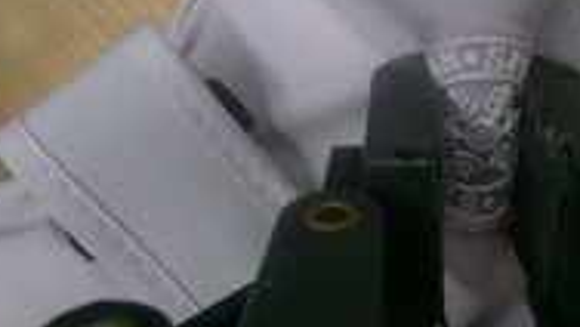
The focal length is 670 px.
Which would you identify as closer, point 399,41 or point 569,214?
point 569,214

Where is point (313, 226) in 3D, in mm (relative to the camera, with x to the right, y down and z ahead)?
(3, 6, 70)

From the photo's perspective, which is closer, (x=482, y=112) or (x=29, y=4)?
(x=482, y=112)

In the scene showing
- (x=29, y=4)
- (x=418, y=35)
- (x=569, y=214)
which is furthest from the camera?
(x=29, y=4)

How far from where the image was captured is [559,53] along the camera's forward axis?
9.9 cm

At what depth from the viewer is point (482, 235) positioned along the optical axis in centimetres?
9.6

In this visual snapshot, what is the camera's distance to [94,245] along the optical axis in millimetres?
98

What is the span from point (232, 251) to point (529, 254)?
4.1 centimetres

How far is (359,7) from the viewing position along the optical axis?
0.101m

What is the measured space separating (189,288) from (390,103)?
0.038 meters

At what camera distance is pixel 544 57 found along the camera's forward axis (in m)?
0.095

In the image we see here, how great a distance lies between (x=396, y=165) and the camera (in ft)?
0.245

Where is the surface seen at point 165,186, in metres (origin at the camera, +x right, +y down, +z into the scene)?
(-0.017, 0.003, 0.099)

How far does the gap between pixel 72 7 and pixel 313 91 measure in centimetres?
13.9

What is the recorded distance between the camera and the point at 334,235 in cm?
6.9

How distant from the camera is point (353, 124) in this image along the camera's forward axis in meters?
0.109

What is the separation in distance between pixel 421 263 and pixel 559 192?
0.058ft

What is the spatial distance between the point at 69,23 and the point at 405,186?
0.570ft

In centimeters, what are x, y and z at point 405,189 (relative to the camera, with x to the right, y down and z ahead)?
(1.3, 0.3, 7.5)

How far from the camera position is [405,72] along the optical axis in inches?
3.71

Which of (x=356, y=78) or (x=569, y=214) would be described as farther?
(x=356, y=78)

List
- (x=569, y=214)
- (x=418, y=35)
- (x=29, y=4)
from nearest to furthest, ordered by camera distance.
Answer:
(x=569, y=214) → (x=418, y=35) → (x=29, y=4)
